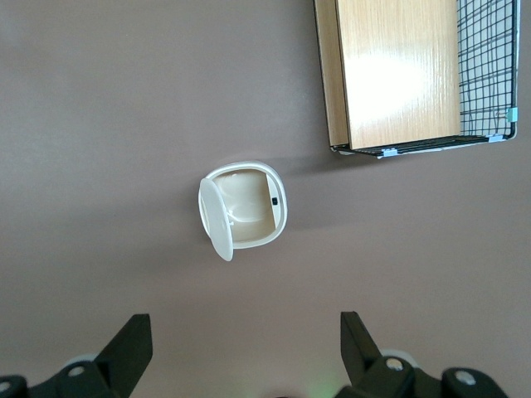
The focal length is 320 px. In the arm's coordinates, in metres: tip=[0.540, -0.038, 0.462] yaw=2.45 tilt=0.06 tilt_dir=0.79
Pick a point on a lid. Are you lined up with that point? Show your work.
Lid: pixel (214, 209)
Where the gripper would land: (266, 183)
Error right in the image ≈ -0.076 m
Error up in the image ≈ -0.021 m
Image right, in the arm's axes = (cos(yaw), sin(yaw)) = (cos(2.45), sin(2.45)) = (-0.770, 0.638)
Image up, in the arm's axes = (-sin(yaw), cos(yaw)) = (-0.638, -0.770)
Move = error right * image right + error up * image up = -0.076 * (-0.770, 0.638) + (-0.021) * (-0.638, -0.770) = (0.072, -0.032) m
Goal = tip + move = (0.540, -0.038) + (0.072, -0.032) = (0.612, -0.070) m
Length of the move = sqrt(0.072^2 + (-0.032)^2) = 0.079 m
Lined up (within 0.02 m)? 0.079 >= 0.02, so no
